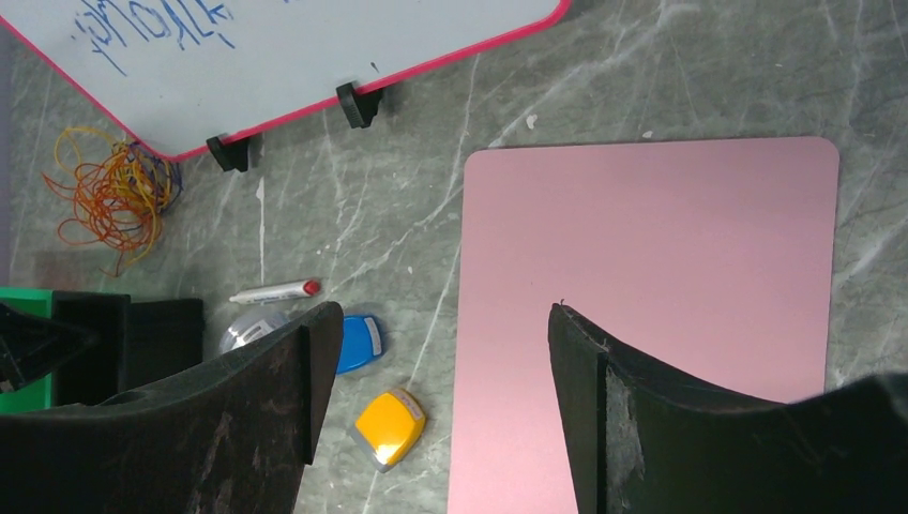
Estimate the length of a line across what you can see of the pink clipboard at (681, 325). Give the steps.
Physical span ~ 21.8 cm
Edges: (458, 325), (827, 325)
Span in the image = 827 - 458 = 369 px
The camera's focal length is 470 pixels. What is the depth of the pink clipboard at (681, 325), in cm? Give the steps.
Distance = focal length * physical span / span in the image = 470 * 21.8 / 369 = 27.8 cm
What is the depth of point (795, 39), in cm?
25.3
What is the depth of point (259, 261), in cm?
43.2
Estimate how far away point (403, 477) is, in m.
0.360
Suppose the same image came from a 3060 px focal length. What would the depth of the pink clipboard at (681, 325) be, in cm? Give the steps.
Distance = focal length * physical span / span in the image = 3060 * 21.8 / 369 = 180.8 cm
